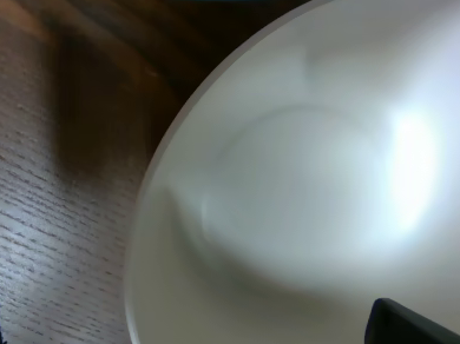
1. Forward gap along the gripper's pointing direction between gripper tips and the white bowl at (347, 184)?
9.6 cm.
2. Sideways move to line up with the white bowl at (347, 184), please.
8.3 cm right or so.
